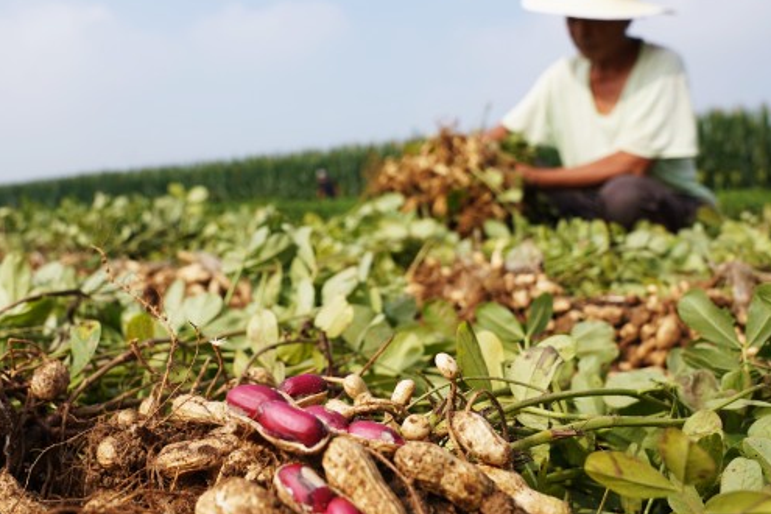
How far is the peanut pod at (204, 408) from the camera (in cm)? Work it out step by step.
Opposite edges: (170, 408), (231, 416)
True size ~ 2.4 cm
Size in the image = sqrt((231 - 170)**2 + (416 - 408)**2) = 62 px
Focal length ~ 810 px
Distance = focal length * true size / size in the image = 810 * 2.4 / 62 = 31.4 cm
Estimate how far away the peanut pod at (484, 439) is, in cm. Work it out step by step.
Opposite edges: (454, 413), (505, 467)
True size ~ 2.5 cm
Size in the image = sqrt((505 - 454)**2 + (467 - 413)**2) = 74 px
Distance = focal length * true size / size in the image = 810 * 2.5 / 74 = 27.4 cm
